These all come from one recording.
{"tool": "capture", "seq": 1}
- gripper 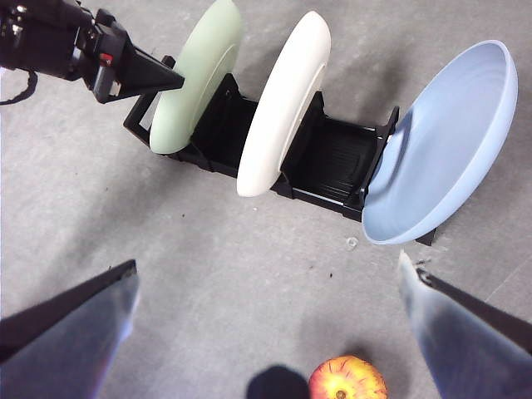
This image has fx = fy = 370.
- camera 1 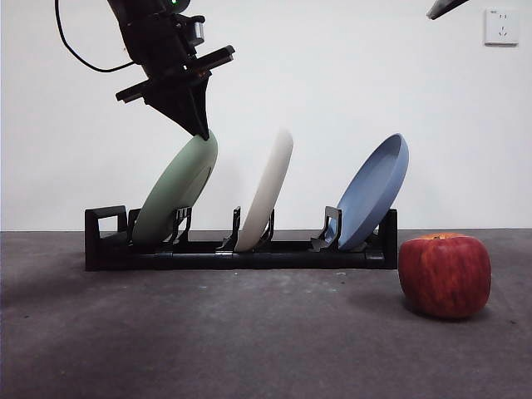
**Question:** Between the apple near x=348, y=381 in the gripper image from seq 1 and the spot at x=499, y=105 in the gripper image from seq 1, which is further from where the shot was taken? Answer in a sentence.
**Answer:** It's the spot at x=499, y=105 in the gripper image from seq 1.

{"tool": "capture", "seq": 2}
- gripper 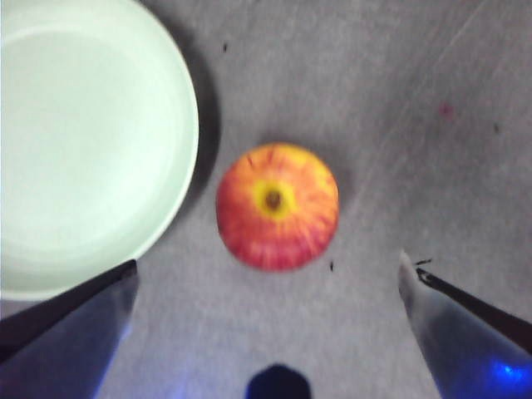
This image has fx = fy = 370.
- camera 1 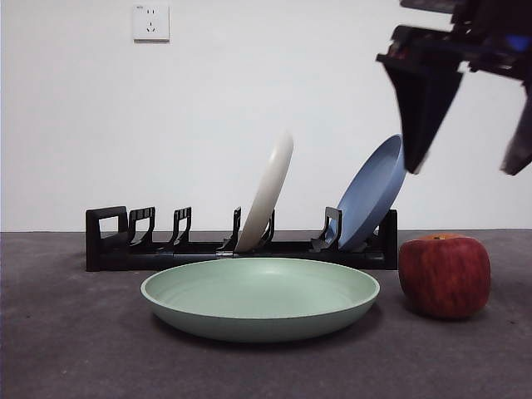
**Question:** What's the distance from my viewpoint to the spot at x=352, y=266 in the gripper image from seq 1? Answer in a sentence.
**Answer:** That's 41.6 cm.

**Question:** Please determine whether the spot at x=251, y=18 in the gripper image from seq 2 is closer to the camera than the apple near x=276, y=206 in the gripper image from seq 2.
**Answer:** no

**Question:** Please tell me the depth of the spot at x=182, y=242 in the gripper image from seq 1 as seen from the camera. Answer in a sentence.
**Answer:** The camera is 49.0 cm from the spot at x=182, y=242 in the gripper image from seq 1.

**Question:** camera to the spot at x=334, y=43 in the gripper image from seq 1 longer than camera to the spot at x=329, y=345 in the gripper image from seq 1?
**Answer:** yes

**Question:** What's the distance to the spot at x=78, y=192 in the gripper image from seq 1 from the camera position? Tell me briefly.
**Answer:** Approximately 57.9 cm.

